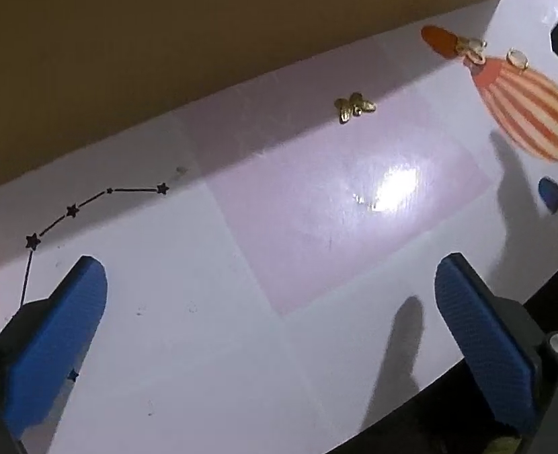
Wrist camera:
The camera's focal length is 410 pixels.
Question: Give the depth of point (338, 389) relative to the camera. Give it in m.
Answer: 0.114 m.

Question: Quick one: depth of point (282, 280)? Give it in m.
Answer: It's roughly 0.124 m from the lens.

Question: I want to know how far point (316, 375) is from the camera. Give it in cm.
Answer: 11.5 cm from the camera.

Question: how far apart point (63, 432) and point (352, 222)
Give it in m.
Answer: 0.112 m

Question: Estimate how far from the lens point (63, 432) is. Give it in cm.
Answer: That's 9.9 cm.

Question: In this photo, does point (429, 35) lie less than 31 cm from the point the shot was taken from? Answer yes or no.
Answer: Yes.

